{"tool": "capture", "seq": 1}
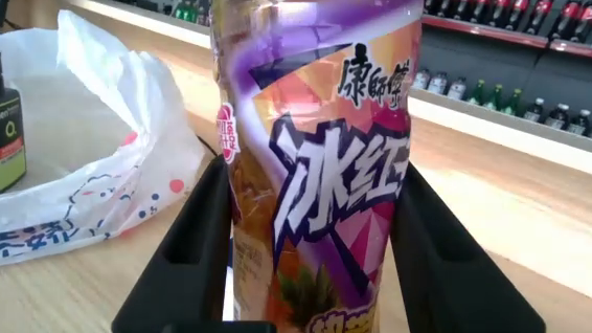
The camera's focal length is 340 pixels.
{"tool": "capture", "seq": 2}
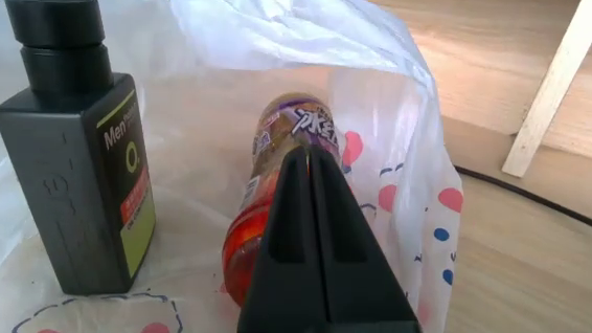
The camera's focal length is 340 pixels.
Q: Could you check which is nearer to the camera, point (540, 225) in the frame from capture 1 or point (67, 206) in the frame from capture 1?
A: Point (67, 206) in the frame from capture 1
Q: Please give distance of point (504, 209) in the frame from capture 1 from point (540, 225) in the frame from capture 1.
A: Approximately 0.035 metres
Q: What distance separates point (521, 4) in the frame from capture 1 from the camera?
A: Approximately 1.531 metres
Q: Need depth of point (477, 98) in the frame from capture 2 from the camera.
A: Approximately 0.380 metres
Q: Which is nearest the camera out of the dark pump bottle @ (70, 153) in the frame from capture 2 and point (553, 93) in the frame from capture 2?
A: The dark pump bottle @ (70, 153) in the frame from capture 2
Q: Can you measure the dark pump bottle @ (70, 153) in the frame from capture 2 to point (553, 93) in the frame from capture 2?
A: Approximately 0.336 metres
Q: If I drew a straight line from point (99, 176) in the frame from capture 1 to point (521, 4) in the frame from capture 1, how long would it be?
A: Approximately 1.843 metres
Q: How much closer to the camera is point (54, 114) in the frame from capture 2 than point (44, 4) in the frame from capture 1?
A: 0.633 metres
